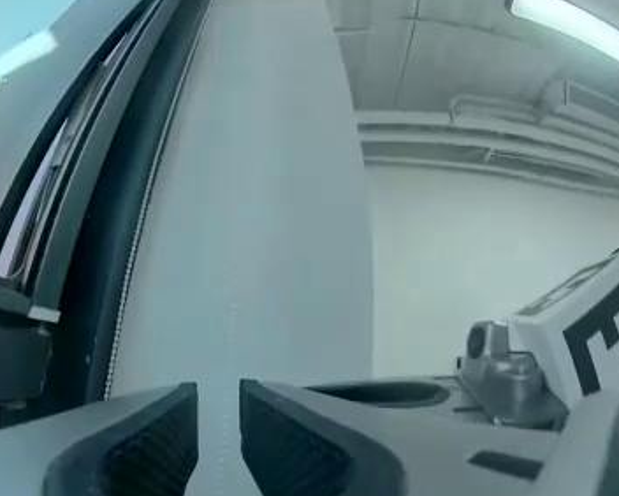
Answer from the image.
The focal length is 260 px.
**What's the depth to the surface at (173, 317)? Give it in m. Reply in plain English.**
Measured from the camera, the surface at (173, 317) is 0.217 m away.

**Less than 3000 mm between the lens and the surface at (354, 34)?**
yes

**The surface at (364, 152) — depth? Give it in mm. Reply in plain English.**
The distance between the lens and the surface at (364, 152) is 2077 mm.

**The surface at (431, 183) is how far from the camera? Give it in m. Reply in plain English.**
Measured from the camera, the surface at (431, 183) is 2.148 m away.

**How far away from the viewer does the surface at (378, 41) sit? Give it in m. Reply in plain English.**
From the lens, the surface at (378, 41) is about 1.544 m away.

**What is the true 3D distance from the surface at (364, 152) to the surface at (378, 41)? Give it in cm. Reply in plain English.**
Measured in 3D, the distance from the surface at (364, 152) to the surface at (378, 41) is 78.6 cm.

